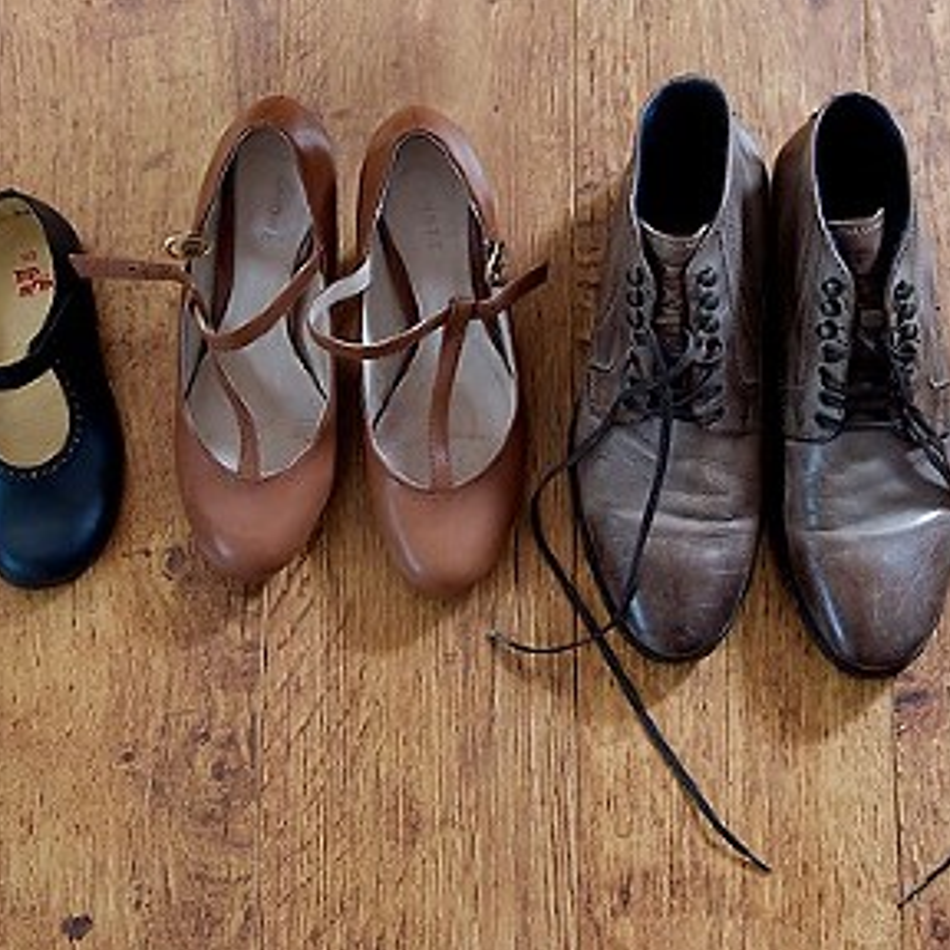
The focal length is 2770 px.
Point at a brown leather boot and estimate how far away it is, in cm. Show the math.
Position in the image: (681, 380)
Opposite edges: (661, 658), (694, 84)
Size in pixels = √((694 - 661)² + (658 - 84)²) = 575 px
Actual size ≈ 28.4 cm
Depth = focal length · actual size / size in pixels = 2770 · 28.4 / 575 = 136.8 cm
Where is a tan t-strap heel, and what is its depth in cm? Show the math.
Position in the image: (252, 341)
Opposite edges: (245, 582), (262, 100)
Size in pixels = √((262 - 245)² + (582 - 100)²) = 482 px
Actual size ≈ 24.5 cm
Depth = focal length · actual size / size in pixels = 2770 · 24.5 / 482 = 140.8 cm
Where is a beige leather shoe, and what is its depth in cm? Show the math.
Position in the image: (433, 351)
Opposite edges: (413, 110), (453, 592)
Size in pixels = √((453 - 413)² + (592 - 110)²) = 484 px
Actual size ≈ 24.5 cm
Depth = focal length · actual size / size in pixels = 2770 · 24.5 / 484 = 140.2 cm
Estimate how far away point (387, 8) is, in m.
1.503
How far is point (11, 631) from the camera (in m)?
1.408
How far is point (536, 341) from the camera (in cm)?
145.1
